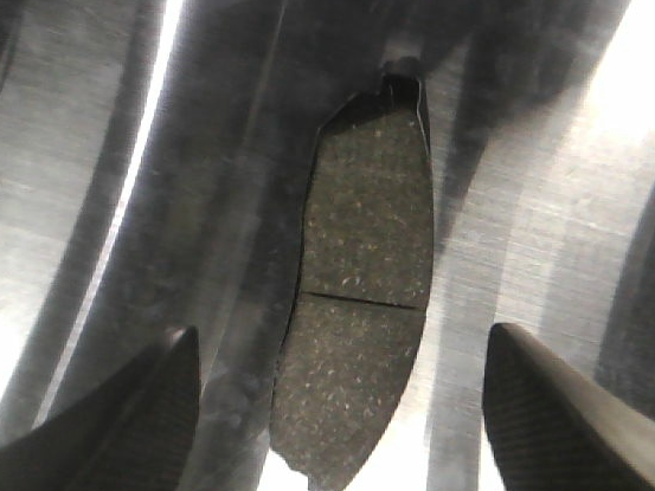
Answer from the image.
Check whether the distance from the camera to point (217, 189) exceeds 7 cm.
yes
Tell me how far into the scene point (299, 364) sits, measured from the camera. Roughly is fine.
The camera is 15 cm from point (299, 364).
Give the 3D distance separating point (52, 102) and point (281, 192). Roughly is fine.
Around 7 cm.
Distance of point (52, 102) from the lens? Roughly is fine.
Depth: 16 cm.
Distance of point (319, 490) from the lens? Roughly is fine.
Around 17 cm.
